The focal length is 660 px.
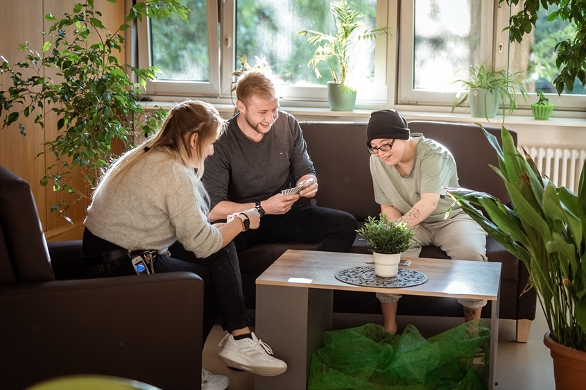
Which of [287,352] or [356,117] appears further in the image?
[356,117]

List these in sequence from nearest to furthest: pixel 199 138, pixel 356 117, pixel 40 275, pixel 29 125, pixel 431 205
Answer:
pixel 40 275 → pixel 199 138 → pixel 431 205 → pixel 29 125 → pixel 356 117

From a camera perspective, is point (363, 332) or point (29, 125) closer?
point (363, 332)

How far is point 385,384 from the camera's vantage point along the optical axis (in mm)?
2318

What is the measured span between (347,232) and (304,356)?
3.01ft

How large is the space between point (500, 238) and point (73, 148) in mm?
2194

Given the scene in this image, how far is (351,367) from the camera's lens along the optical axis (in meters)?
2.37

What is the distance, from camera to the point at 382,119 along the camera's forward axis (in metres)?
2.88

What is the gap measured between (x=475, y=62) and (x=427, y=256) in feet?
6.52

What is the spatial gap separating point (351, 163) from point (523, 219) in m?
1.63

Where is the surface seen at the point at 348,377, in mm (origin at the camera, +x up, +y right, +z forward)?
(-626, 191, 2283)

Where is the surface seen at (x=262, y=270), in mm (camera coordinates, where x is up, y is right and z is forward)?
(-351, -141, 3070)

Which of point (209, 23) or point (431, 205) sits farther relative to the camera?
point (209, 23)

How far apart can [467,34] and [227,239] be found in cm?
273

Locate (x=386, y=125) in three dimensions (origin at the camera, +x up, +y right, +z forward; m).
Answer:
(0.30, 0.40, 2.87)

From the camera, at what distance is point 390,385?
2.31 metres

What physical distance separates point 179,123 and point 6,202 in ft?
2.17

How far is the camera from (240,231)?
2.51 m

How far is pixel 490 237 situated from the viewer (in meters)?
3.16

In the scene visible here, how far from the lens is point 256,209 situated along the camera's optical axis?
9.32 feet

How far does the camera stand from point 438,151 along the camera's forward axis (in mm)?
2967

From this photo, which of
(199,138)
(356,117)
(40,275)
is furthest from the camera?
(356,117)

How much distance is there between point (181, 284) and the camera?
1967mm
